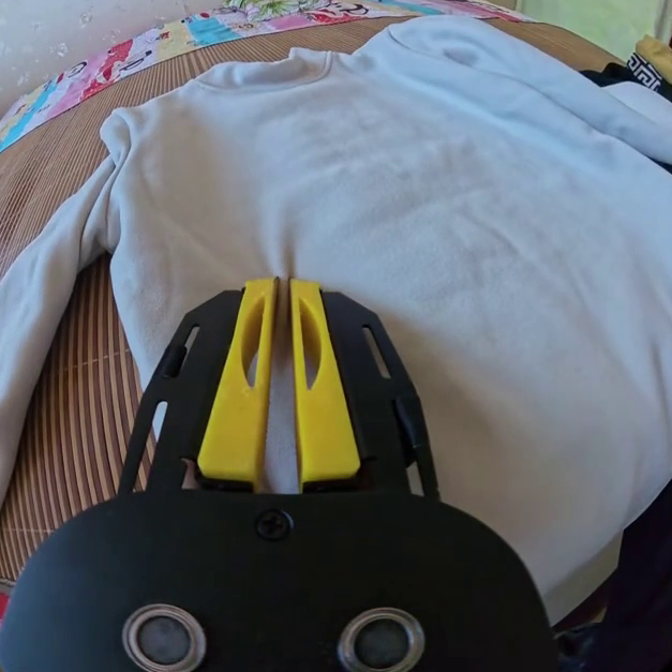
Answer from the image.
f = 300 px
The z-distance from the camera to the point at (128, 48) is 764 millimetres.
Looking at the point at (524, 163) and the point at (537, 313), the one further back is the point at (524, 163).
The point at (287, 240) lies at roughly 234 millimetres from the camera.
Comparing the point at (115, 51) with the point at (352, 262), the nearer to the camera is the point at (352, 262).
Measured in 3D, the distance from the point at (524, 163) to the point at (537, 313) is 212 millimetres.
